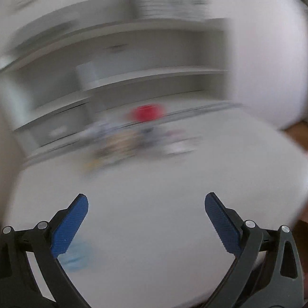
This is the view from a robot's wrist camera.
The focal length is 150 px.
(1) Which sits closer to the camera, the white table at pixel x=156, y=189 or the point at x=190, y=157, in this frame? Answer in a sentence.
Solution: Weighing the white table at pixel x=156, y=189 against the point at x=190, y=157 for camera distance, the nearer is the white table at pixel x=156, y=189.
(2) Which sits closer to the camera, the point at x=175, y=35 or the point at x=215, y=165, in this frame? Answer in a sentence.
Solution: Weighing the point at x=175, y=35 against the point at x=215, y=165 for camera distance, the nearer is the point at x=215, y=165.
(3) Which sits closer to the camera, the point at x=130, y=51 or the point at x=135, y=88, in this frame? Answer in a sentence.
Solution: Weighing the point at x=130, y=51 against the point at x=135, y=88 for camera distance, the nearer is the point at x=130, y=51.
(4) Which sits closer to the camera, the point at x=121, y=69 or the point at x=175, y=211, in this frame? Answer in a sentence.
Solution: Weighing the point at x=121, y=69 against the point at x=175, y=211 for camera distance, the nearer is the point at x=175, y=211.
(5) Estimate the true distance between the point at x=121, y=69 and the white table at pixel x=156, y=189. Report lengths in inches. Answer in a sentence.
Solution: Between the point at x=121, y=69 and the white table at pixel x=156, y=189, the distance is 17.2 inches.
